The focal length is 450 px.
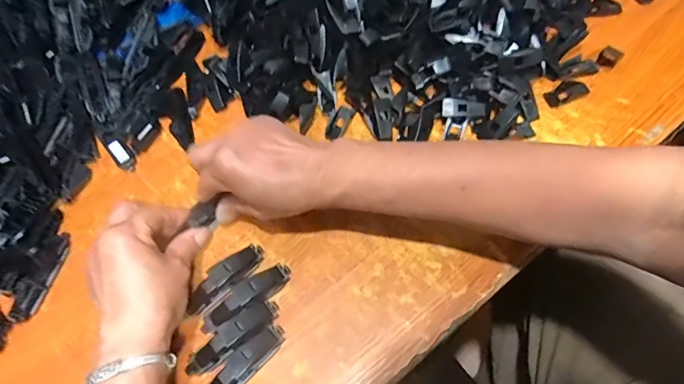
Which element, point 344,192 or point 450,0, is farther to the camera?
point 450,0

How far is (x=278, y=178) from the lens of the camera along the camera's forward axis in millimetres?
335

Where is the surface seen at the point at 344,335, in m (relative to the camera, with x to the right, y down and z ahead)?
(0.002, 0.114, 0.358)

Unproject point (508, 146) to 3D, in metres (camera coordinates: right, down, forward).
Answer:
(0.112, -0.031, 0.303)

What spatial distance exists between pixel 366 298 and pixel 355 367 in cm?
5.4

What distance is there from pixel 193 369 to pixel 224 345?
1.41 inches

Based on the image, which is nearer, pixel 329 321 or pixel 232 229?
pixel 329 321

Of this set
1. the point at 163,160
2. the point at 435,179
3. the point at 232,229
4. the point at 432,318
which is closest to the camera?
the point at 435,179

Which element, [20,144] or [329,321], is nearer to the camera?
[329,321]

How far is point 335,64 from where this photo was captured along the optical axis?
45.4 cm

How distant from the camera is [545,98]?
441 mm

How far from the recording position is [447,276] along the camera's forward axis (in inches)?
14.58

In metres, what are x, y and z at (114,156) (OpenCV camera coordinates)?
(-0.228, -0.036, 0.449)

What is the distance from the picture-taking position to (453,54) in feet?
1.40

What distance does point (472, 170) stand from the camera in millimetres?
302

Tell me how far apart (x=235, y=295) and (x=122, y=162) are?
0.20 m

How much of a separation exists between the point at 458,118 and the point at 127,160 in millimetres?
328

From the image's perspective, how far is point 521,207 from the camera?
0.29 meters

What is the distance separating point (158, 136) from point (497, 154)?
1.102 feet

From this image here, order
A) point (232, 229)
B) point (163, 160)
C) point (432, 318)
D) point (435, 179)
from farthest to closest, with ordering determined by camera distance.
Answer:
point (163, 160)
point (232, 229)
point (432, 318)
point (435, 179)

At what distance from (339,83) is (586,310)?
0.36 m

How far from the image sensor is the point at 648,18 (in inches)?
18.64

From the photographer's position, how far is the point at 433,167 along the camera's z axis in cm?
31.3
